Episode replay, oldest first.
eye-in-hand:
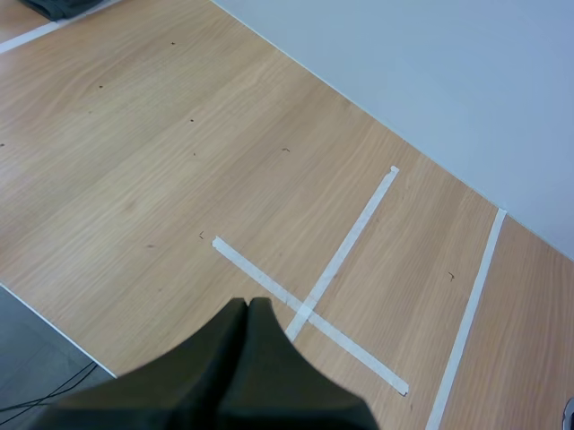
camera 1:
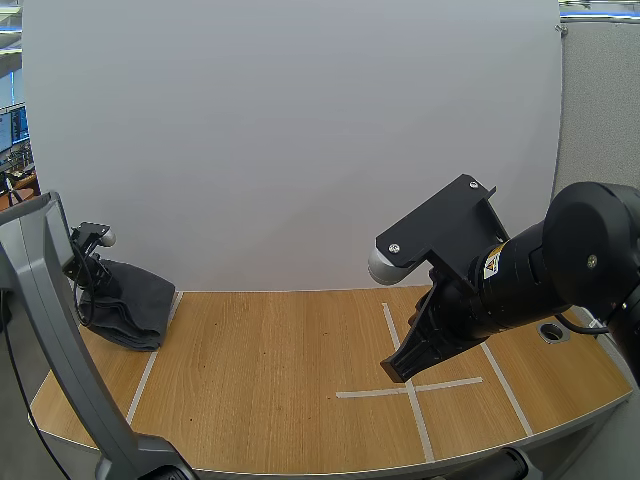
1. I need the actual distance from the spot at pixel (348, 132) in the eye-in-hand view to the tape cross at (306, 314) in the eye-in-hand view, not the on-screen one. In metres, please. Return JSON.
{"answer_m": 0.262}
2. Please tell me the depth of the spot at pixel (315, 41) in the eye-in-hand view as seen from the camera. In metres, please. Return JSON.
{"answer_m": 0.478}
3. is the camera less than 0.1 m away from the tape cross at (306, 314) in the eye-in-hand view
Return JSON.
{"answer": false}
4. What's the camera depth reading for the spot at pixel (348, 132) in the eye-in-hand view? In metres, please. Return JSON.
{"answer_m": 0.482}
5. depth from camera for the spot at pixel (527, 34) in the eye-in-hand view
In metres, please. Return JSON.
{"answer_m": 0.342}
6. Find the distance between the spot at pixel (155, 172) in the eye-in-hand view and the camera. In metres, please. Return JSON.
{"answer_m": 0.374}
